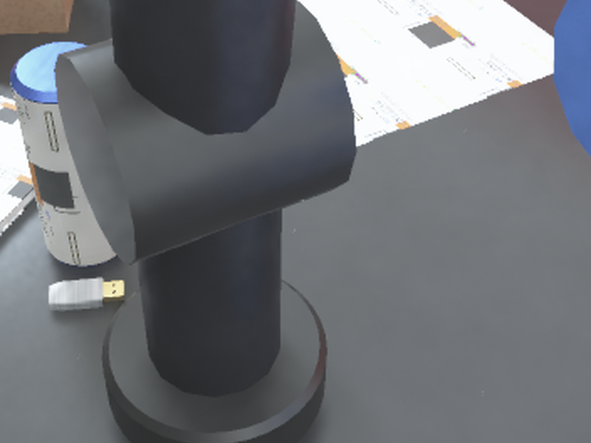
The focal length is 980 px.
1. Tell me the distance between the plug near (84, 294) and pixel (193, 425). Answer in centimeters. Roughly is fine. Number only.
13
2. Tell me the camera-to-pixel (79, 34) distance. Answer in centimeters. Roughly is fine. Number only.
77
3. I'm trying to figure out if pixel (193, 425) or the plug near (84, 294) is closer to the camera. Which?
pixel (193, 425)
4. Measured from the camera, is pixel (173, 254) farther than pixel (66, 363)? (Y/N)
N
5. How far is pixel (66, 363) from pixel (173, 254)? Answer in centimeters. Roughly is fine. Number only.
16
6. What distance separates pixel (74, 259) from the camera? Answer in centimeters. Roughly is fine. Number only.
58
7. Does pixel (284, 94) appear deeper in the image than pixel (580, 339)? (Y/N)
N
